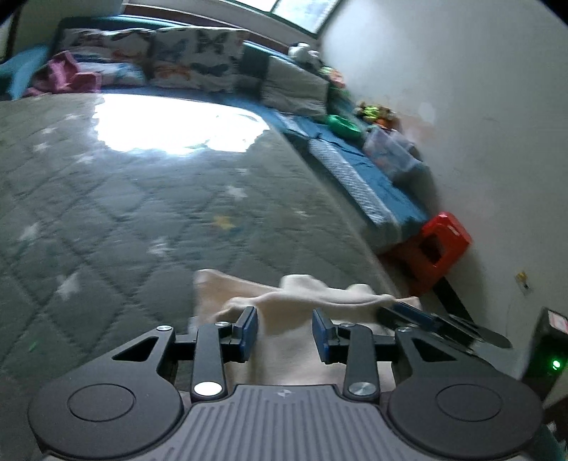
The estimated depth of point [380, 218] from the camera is 1.32 meters.
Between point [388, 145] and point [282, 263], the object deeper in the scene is point [388, 145].
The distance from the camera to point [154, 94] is 1.13 meters.
